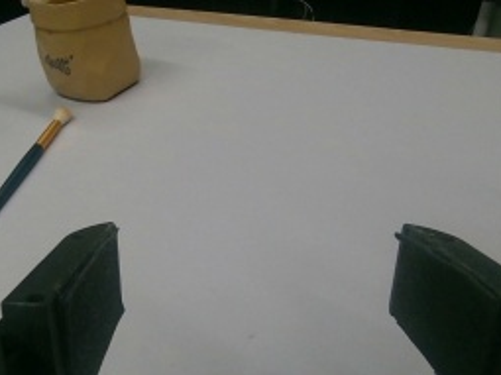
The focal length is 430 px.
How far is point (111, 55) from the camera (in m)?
0.339
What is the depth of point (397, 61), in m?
0.349
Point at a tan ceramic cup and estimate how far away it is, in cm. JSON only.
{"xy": [89, 53], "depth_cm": 33.0}
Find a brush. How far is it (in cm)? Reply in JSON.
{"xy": [61, 116], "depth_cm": 32.7}
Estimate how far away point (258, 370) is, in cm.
16.1
